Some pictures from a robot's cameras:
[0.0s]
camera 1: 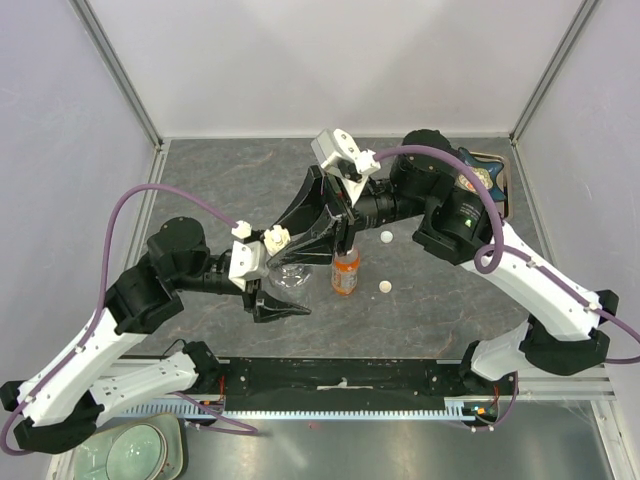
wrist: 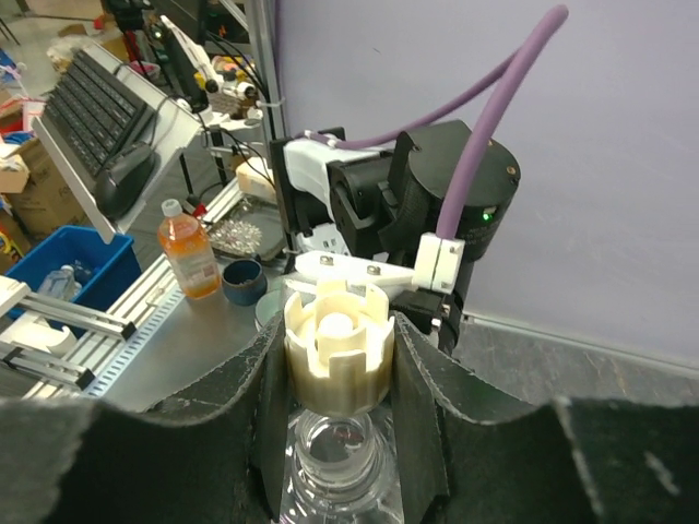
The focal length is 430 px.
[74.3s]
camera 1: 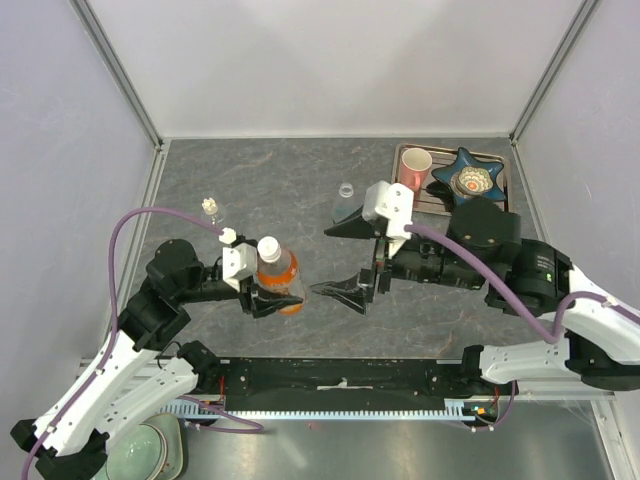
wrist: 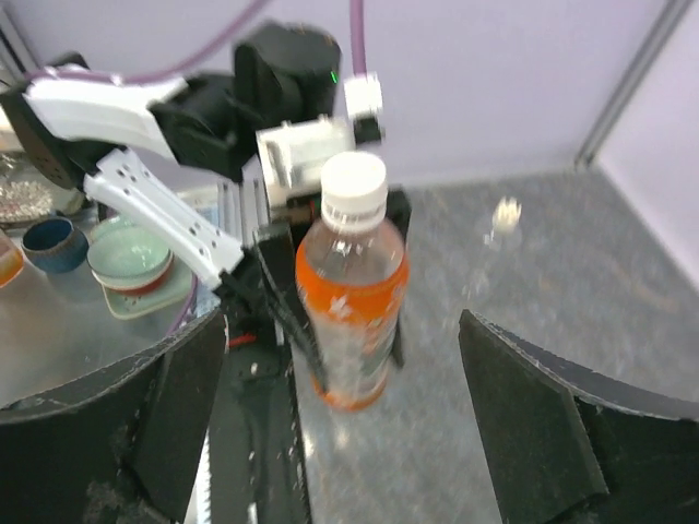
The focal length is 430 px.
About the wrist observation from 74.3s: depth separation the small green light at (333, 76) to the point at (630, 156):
59 cm
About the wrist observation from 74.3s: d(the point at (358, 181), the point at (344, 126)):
5 cm
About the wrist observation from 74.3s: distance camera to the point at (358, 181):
19 cm
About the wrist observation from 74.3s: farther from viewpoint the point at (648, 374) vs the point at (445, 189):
The point at (445, 189)
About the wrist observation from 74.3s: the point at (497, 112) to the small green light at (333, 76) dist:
66 cm
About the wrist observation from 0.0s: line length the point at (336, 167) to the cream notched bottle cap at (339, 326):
22 cm
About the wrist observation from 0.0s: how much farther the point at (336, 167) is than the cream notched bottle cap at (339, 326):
20 cm
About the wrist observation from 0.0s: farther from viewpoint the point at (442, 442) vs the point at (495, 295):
The point at (495, 295)
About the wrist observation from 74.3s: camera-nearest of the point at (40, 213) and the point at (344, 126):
The point at (344, 126)
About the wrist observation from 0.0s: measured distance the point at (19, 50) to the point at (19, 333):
452 cm
